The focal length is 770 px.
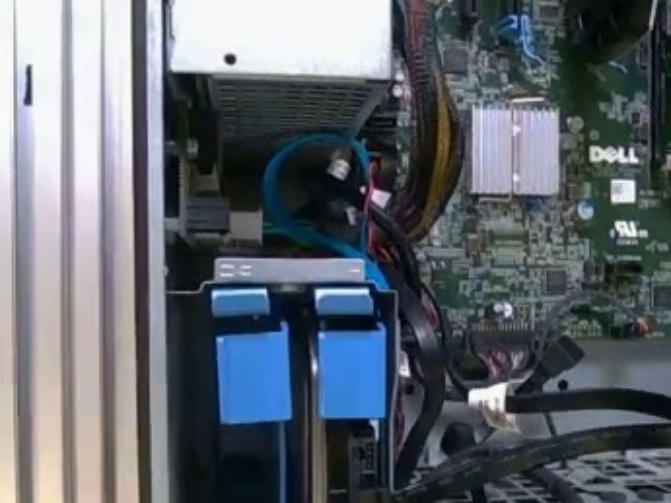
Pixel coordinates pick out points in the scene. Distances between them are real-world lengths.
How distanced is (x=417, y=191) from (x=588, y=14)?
124 millimetres

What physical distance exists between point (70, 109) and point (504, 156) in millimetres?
207

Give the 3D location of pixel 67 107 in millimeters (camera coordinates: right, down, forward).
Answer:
(-127, -67, 376)

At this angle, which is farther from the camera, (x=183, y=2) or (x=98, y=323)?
(x=98, y=323)

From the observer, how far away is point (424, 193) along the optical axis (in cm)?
30.3

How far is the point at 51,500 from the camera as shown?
361 millimetres

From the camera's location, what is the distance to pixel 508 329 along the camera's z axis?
36.8 cm

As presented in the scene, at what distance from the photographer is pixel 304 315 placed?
0.23m

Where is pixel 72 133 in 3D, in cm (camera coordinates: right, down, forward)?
(-12.4, -5.5, 37.5)

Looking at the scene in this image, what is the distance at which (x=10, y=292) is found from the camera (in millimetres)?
366

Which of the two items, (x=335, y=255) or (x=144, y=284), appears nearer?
(x=144, y=284)

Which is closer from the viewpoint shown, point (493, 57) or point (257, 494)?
point (257, 494)

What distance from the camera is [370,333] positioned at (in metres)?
0.23

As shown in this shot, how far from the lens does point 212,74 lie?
21.8cm

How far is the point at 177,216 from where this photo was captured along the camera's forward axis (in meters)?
0.24

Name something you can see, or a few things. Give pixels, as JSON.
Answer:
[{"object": "flat black cable", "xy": [631, 435]}]

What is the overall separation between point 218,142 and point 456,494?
0.15m

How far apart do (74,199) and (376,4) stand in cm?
20.6
